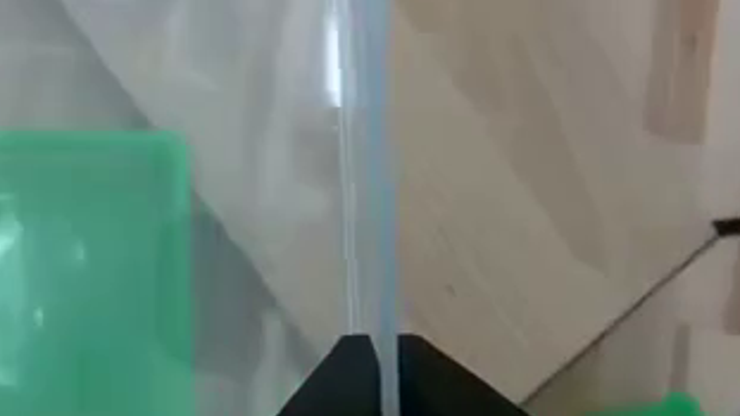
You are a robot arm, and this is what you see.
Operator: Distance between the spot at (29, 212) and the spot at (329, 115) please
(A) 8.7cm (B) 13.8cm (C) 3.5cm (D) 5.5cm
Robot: B
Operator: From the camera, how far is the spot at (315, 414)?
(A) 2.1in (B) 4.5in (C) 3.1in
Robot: C
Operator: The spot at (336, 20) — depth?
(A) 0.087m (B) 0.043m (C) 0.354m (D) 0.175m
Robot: C
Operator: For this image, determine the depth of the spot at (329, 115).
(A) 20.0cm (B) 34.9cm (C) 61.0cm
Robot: B
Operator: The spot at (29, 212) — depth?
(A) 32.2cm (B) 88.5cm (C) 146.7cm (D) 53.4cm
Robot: A
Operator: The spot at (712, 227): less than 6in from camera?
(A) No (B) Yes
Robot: A
